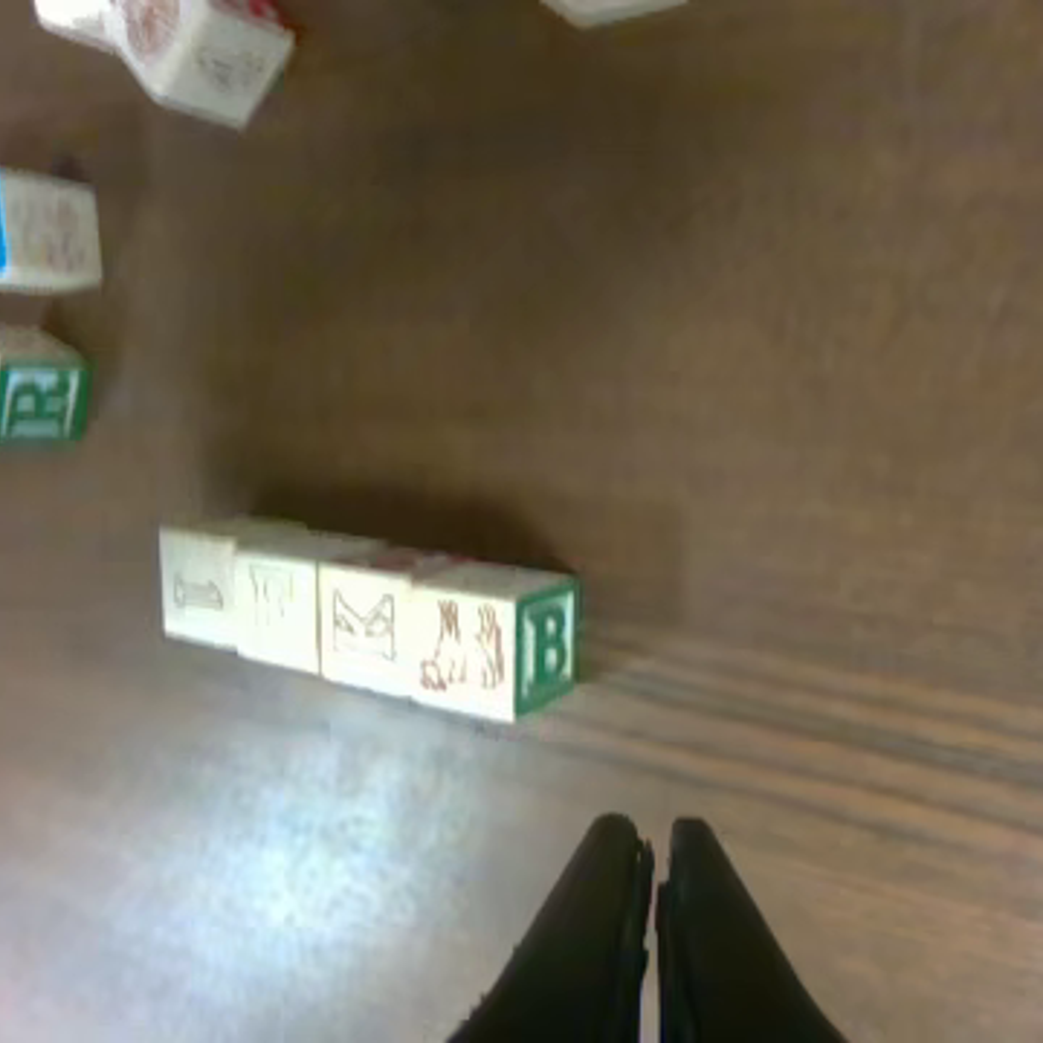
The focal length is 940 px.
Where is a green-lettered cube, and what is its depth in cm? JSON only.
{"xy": [13, 375], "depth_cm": 29.5}
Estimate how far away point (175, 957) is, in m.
0.335
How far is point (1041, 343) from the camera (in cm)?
18.6
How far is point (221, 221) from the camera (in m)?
0.282
